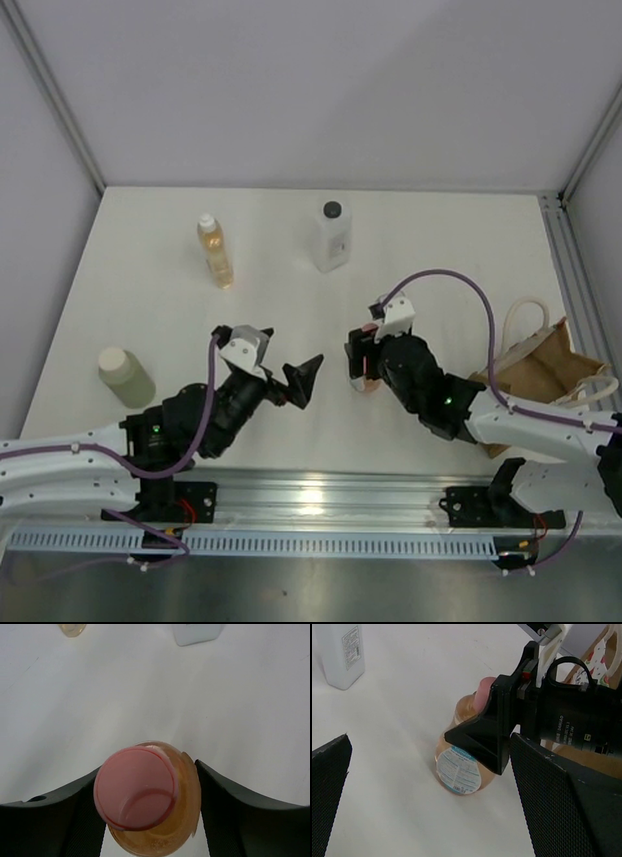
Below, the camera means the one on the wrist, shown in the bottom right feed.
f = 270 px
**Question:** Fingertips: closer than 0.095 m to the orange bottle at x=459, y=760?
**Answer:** Nope

